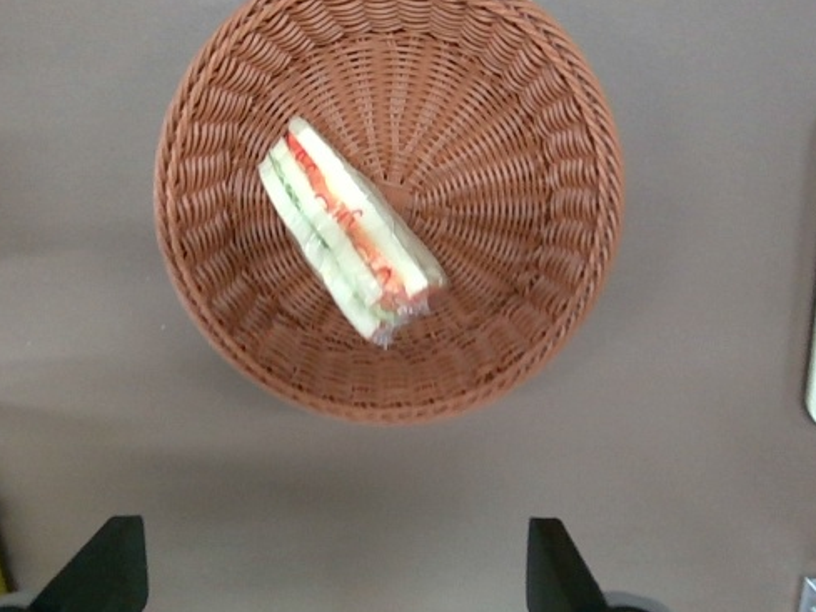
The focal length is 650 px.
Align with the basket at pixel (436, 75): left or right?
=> Right.
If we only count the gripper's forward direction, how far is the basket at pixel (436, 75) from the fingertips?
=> 28.5 centimeters.
